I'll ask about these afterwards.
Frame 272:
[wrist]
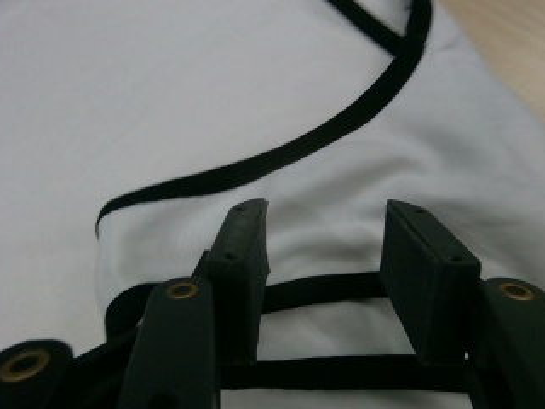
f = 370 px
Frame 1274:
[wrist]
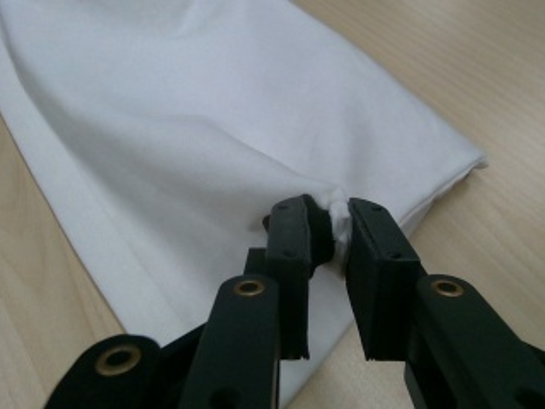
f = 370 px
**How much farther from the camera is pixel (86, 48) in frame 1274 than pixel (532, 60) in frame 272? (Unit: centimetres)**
7.2 cm

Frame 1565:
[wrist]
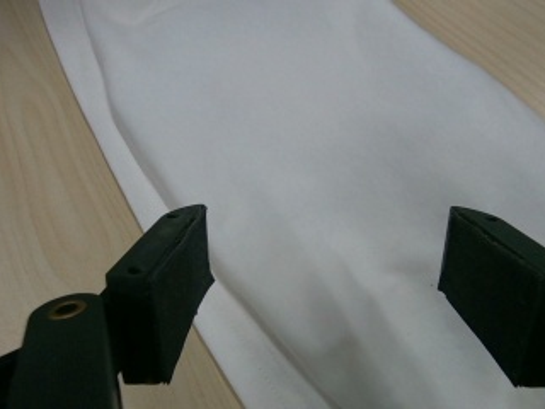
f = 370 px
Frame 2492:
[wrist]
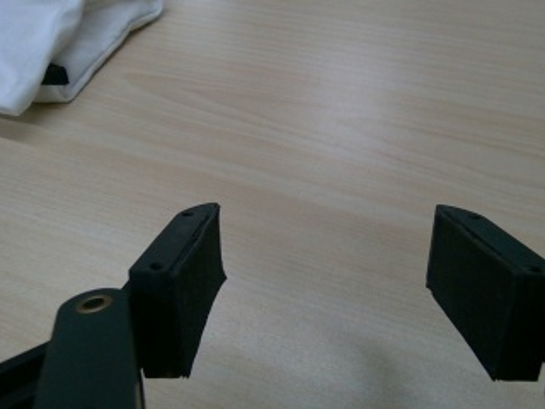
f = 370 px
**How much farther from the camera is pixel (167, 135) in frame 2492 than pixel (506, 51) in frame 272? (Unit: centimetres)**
5.1 cm

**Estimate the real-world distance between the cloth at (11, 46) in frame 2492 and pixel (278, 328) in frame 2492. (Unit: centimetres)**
23.7 cm

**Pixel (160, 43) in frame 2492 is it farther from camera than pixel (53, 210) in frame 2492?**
Yes

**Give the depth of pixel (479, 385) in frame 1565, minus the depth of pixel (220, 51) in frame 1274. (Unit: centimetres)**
-9.4 cm

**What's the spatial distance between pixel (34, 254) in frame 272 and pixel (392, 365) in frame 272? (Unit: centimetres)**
12.6 cm

